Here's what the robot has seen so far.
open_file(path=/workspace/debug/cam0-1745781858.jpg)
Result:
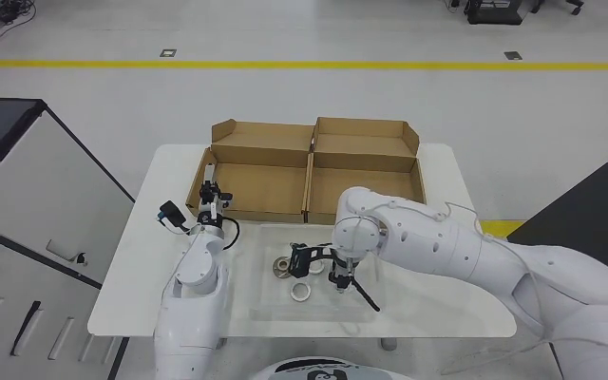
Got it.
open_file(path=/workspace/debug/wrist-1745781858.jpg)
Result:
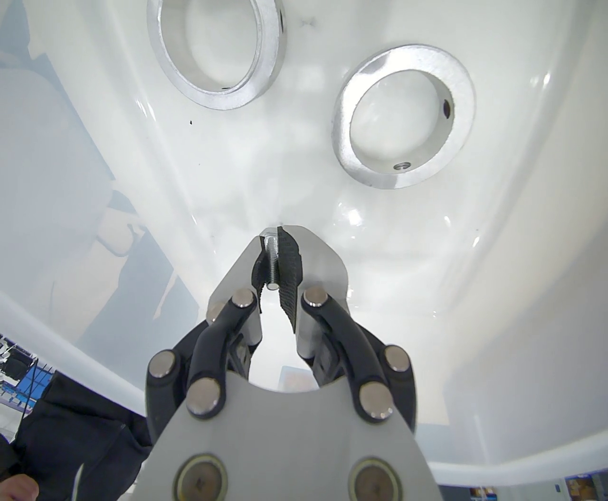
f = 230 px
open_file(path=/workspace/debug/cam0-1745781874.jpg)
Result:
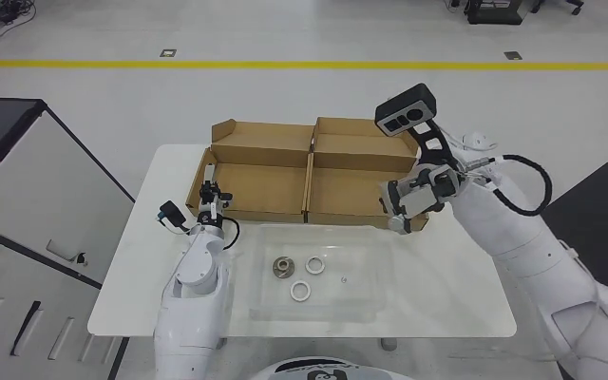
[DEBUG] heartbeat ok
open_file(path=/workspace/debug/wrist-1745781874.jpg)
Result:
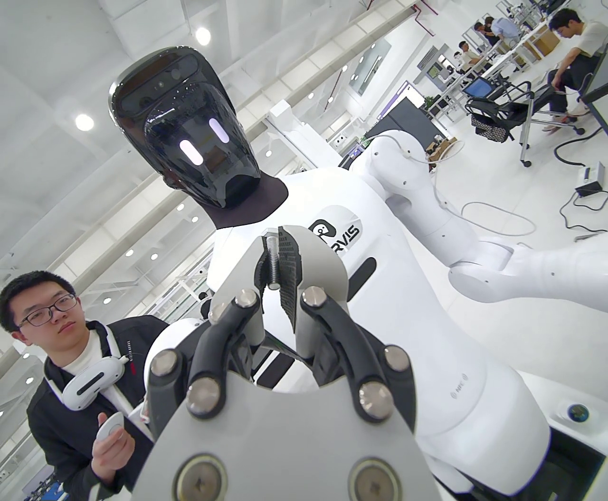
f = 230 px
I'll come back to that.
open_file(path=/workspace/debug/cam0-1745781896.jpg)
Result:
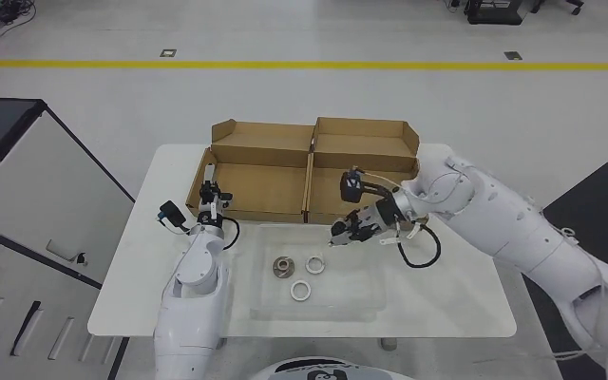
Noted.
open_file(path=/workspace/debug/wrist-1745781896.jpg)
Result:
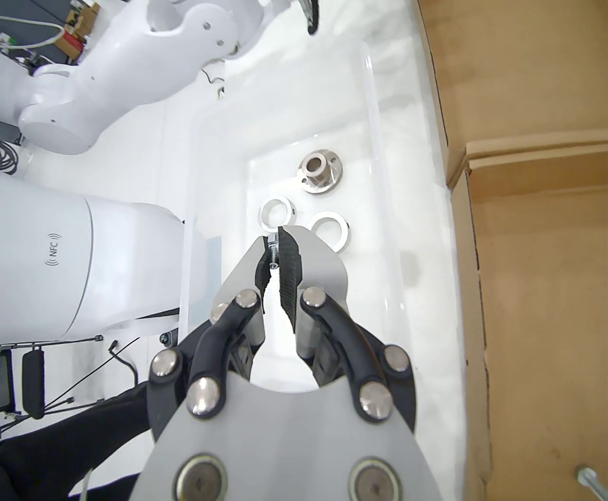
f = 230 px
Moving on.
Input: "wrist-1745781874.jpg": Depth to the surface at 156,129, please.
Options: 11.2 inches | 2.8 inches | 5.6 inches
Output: 11.2 inches
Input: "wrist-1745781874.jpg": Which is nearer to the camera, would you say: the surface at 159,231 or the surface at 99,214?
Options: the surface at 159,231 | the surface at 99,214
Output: the surface at 99,214
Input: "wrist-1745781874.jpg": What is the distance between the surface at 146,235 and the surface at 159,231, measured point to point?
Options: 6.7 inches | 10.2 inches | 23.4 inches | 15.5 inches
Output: 10.2 inches
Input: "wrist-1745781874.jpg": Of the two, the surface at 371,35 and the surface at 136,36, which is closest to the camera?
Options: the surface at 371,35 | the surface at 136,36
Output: the surface at 136,36
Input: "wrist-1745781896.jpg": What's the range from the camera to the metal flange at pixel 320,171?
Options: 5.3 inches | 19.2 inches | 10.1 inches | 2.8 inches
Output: 10.1 inches
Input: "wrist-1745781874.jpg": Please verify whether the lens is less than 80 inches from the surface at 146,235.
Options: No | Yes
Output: No
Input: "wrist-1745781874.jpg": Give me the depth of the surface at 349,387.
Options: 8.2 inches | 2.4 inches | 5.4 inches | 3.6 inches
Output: 2.4 inches
